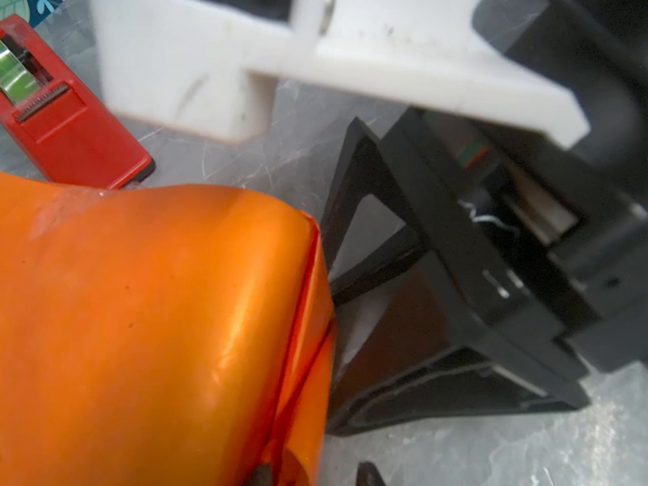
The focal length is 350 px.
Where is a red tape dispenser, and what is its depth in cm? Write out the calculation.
Location: (77, 142)
Edge pixels: (17, 142), (82, 83)
Size in pixels = √((82 - 17)² + (142 - 83)²) = 88 px
True size ≈ 4.8 cm
Depth = focal length × true size / size in pixels = 350 × 4.8 / 88 = 19.1 cm
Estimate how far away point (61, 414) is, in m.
0.093
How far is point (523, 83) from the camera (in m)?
0.063
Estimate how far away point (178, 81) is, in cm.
6.2
